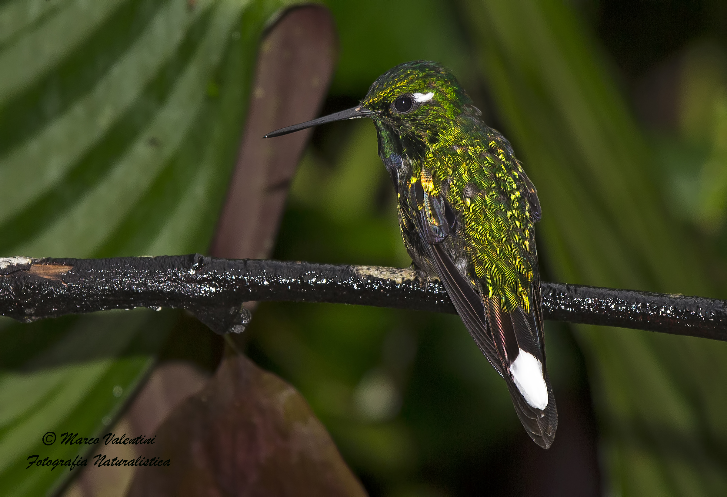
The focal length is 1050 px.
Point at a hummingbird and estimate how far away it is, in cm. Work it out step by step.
Position in the image: (467, 220)
Edge pixels: (397, 66), (554, 436)
Size in pixels = √((554 - 397)² + (436 - 66)²) = 402 px
Actual size ≈ 7.1 cm
Depth = focal length × actual size / size in pixels = 1050 × 7.1 / 402 = 18.5 cm
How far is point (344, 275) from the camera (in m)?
0.159
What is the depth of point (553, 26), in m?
0.199
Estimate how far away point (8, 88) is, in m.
0.177
